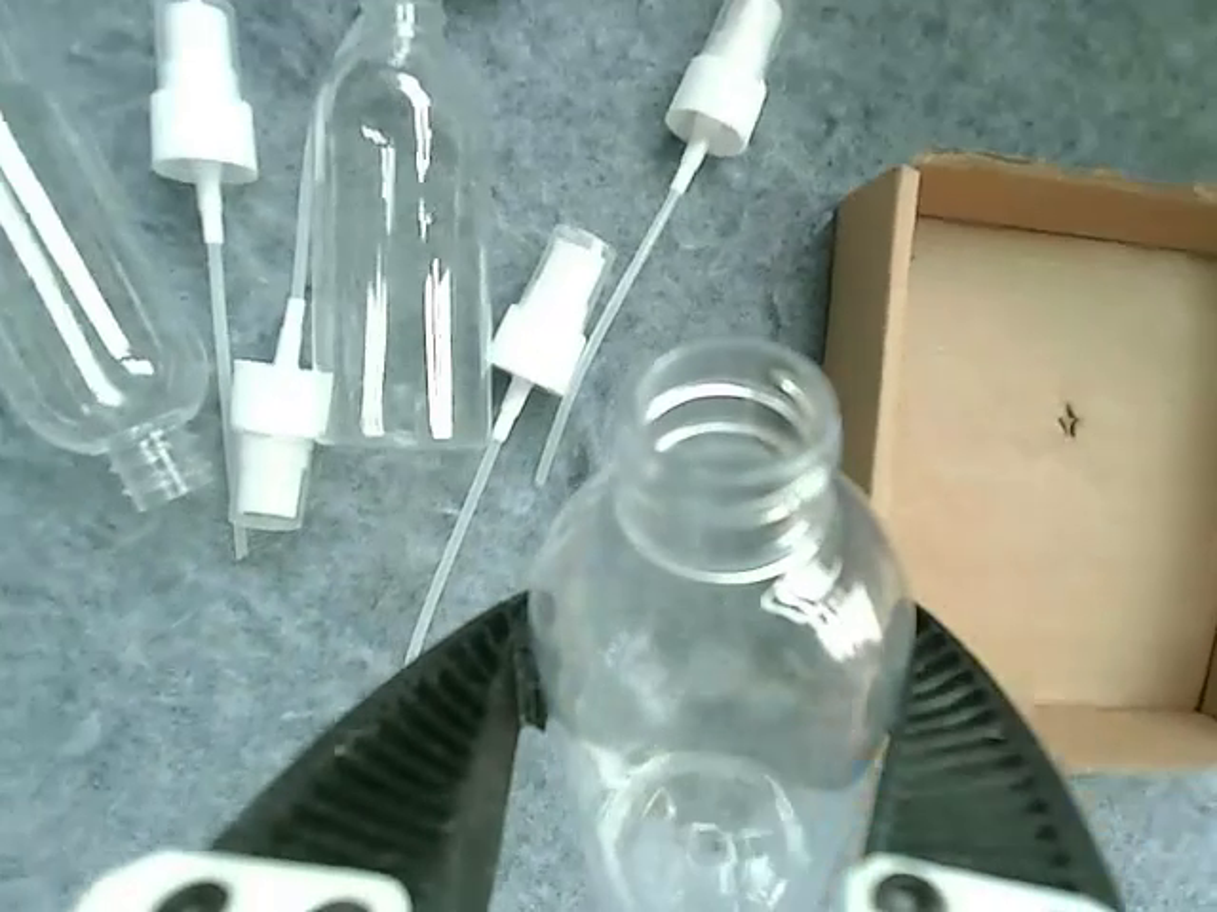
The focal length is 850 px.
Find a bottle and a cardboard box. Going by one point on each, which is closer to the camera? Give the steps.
Bottle: at (400, 194), depth ≈ 23.1 cm
Cardboard box: at (1020, 361), depth ≈ 26.5 cm
Comparison: 23.1 < 26.5
Closer: bottle
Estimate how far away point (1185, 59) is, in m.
0.271
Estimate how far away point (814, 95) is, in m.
0.251
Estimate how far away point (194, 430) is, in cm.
22.3
